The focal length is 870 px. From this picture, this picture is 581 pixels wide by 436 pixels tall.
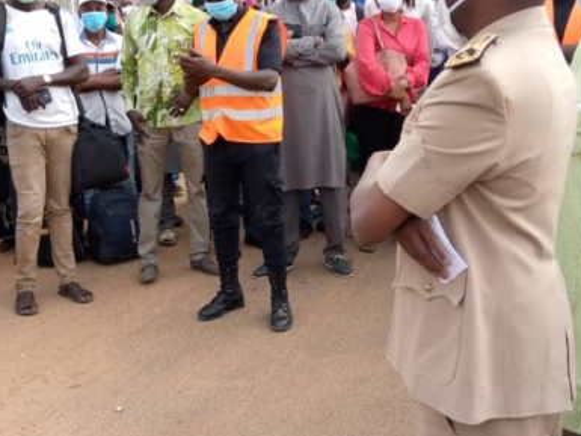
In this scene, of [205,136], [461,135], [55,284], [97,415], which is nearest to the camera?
[461,135]

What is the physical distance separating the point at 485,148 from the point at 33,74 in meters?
4.20

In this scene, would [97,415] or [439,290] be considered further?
[97,415]

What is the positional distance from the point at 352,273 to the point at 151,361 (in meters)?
1.78

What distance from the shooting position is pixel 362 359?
458 centimetres

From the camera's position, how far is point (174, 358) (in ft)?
15.3

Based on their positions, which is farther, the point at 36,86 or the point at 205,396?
the point at 36,86

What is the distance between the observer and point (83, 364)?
15.2ft

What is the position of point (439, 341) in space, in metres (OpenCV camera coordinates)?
(0.32, 0.26, 1.88)

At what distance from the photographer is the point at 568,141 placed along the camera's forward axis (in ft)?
6.12

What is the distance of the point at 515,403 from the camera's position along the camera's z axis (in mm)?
1839

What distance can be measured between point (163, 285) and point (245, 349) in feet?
4.27

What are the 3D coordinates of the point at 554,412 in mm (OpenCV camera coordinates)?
(564, 416, 1895)

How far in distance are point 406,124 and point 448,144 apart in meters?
0.20

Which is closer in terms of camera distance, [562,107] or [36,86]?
[562,107]

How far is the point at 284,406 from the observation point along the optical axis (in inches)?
160

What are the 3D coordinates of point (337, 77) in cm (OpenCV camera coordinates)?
(34, -103, 639)

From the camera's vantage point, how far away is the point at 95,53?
6.59 m

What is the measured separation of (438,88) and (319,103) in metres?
4.29

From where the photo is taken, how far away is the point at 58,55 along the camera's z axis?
5.45m

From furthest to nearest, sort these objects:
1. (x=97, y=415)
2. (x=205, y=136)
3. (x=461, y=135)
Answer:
1. (x=205, y=136)
2. (x=97, y=415)
3. (x=461, y=135)

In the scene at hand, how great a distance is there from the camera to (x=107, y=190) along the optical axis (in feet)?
20.8

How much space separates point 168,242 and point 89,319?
162cm
